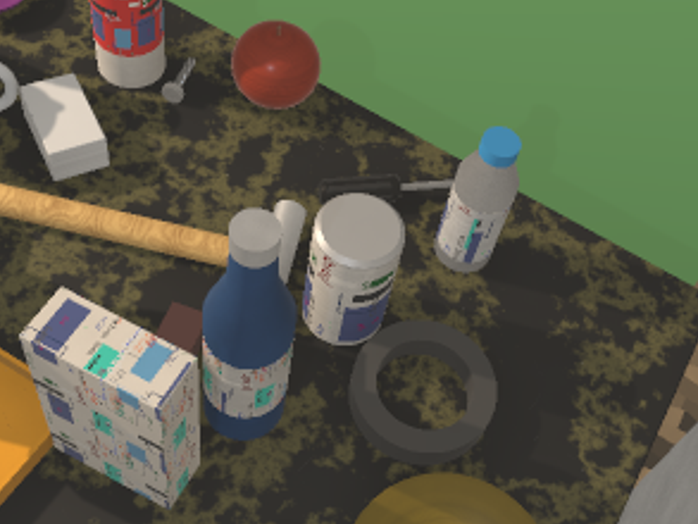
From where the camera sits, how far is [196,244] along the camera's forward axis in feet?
2.67

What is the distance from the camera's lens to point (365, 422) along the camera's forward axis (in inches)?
29.41

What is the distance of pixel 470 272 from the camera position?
856mm

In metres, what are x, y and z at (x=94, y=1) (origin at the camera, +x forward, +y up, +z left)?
(0.850, 0.217, 0.211)

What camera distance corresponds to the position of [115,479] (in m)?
0.72

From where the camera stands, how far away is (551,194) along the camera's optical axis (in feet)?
3.97

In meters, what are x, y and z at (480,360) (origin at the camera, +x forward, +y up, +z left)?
(0.782, -0.077, -0.103)

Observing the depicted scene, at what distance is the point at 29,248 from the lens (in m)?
0.82

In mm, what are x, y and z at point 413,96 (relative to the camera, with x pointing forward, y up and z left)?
(1220, 202, -79)

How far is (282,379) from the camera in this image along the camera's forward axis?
0.70 metres

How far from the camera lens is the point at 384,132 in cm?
93.0

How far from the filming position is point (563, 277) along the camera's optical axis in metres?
0.86
